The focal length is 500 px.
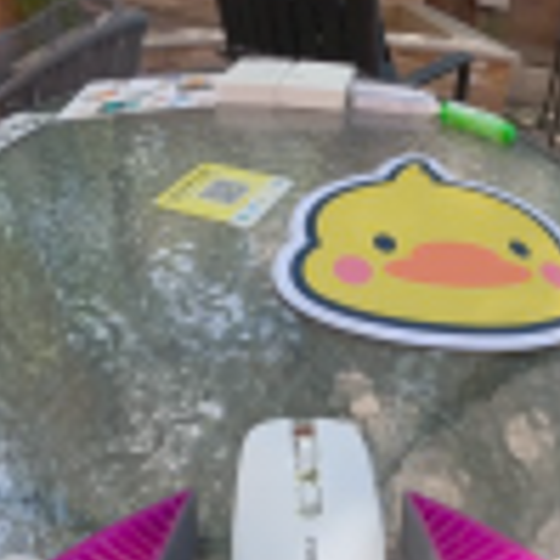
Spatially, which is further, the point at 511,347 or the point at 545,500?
the point at 511,347

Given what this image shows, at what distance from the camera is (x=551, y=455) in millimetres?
207

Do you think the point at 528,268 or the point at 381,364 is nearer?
the point at 381,364

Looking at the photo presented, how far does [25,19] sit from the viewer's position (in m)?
3.044

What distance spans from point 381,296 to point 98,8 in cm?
241.9

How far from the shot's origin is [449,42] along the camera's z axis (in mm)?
2252

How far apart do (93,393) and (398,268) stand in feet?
0.668

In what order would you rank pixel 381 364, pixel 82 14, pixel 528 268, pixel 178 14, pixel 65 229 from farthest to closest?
pixel 178 14 → pixel 82 14 → pixel 65 229 → pixel 528 268 → pixel 381 364

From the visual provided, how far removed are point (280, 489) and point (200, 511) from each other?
0.039m

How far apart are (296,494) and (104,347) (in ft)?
0.470

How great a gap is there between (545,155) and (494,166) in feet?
0.311

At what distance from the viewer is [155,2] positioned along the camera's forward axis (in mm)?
3651

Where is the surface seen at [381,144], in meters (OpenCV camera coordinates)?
(0.101, -0.138, 0.478)

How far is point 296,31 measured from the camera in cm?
104.4

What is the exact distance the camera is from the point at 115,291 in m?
0.303

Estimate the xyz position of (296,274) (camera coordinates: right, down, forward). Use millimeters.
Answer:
(11, -4, 315)

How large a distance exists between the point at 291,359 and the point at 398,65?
2351mm

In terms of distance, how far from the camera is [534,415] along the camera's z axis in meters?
0.226

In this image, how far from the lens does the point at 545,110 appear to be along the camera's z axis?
8.545 feet

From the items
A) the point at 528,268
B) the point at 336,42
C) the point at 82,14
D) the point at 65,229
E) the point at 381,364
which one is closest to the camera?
the point at 381,364

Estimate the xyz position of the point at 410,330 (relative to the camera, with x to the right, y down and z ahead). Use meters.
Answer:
(0.074, 0.028, 0.275)

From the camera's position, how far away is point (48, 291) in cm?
30.4

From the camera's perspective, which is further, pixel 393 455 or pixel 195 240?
pixel 195 240
